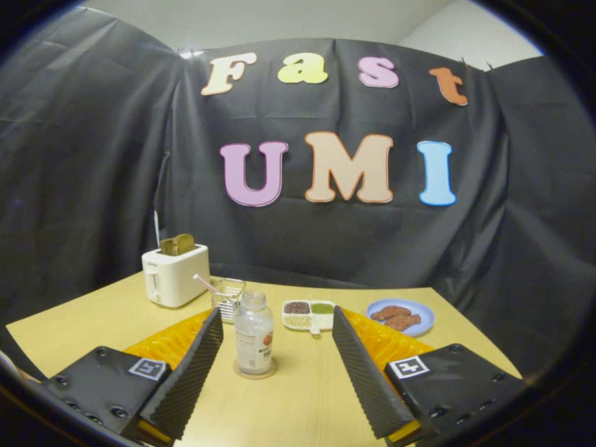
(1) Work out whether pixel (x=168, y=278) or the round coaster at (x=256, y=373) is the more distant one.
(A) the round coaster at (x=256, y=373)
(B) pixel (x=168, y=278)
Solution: B
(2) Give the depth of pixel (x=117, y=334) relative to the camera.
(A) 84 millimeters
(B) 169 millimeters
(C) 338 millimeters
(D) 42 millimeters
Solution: C
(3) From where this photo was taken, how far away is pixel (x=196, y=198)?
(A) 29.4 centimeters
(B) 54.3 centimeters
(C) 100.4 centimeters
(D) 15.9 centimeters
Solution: C
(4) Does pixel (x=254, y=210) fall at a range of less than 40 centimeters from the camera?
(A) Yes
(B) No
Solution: B
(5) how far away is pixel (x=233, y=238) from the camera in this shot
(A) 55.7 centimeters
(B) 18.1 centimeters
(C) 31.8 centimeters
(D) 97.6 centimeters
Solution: D
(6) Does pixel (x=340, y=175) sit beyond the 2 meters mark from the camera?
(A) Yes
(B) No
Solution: B
